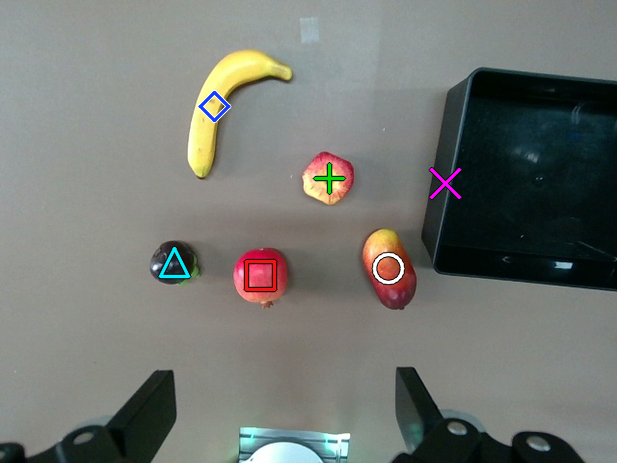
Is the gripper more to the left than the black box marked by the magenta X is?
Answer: Yes
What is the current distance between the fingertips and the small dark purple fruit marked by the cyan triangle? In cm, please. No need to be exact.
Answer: 41
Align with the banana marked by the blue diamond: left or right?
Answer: left
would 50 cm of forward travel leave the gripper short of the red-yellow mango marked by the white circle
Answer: No
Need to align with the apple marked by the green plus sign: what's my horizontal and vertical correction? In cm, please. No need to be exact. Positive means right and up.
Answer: 3, 11
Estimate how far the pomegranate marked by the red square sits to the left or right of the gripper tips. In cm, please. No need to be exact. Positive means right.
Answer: -6
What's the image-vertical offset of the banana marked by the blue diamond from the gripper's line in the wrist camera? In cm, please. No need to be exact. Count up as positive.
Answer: 20
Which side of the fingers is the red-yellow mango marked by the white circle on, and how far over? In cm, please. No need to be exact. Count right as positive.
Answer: 12
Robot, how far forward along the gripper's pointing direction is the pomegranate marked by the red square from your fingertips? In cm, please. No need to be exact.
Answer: 35
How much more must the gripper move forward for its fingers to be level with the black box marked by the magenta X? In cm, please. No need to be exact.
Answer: 30
